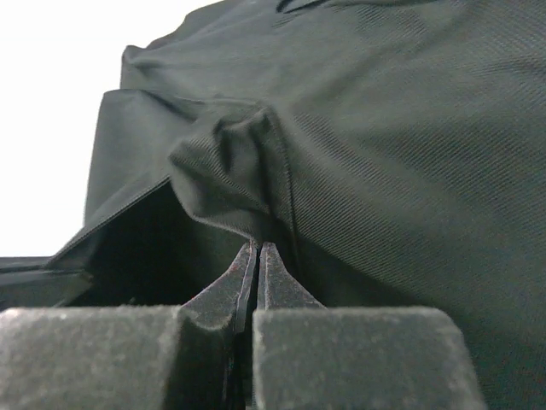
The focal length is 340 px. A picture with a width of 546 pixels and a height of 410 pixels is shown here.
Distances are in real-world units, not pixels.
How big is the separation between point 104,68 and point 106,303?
1.447 feet

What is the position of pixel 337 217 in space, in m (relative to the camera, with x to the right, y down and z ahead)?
(0.027, 0.004, 0.144)

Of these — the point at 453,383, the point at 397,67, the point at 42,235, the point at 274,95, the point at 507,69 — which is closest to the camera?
the point at 453,383

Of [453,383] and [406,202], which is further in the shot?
[406,202]

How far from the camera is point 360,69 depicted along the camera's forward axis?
148 mm

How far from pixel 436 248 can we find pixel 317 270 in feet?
0.170

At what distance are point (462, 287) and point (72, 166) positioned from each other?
22.82 inches

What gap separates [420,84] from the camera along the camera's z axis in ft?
0.430

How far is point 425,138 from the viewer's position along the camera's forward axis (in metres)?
0.124

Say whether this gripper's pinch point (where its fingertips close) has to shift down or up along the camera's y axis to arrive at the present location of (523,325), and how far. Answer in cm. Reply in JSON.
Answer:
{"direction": "down", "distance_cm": 2.1}

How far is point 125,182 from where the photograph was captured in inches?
8.35

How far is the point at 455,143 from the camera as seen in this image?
0.388 feet

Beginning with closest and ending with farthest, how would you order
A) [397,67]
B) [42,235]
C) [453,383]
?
[453,383] < [397,67] < [42,235]

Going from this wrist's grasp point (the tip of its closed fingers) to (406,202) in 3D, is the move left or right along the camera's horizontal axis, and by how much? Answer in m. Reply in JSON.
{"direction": "right", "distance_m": 0.057}

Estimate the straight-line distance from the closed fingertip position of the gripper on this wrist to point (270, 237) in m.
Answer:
0.009

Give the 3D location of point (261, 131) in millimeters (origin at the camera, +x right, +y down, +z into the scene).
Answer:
(-7, -37, 161)

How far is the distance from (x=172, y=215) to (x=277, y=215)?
66mm

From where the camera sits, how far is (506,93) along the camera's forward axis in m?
0.112

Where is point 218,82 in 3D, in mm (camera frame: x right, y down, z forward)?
(-33, -73, 196)

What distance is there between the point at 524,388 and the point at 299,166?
117 millimetres

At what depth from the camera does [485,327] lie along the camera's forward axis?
119 mm

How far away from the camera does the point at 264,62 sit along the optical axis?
0.183 m

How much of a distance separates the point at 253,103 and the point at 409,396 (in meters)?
0.162

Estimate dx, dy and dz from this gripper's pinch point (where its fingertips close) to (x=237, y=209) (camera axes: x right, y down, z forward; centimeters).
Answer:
(-1.2, -1.8, 0.6)

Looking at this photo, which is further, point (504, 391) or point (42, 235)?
point (42, 235)

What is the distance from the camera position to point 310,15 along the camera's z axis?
7.01 inches
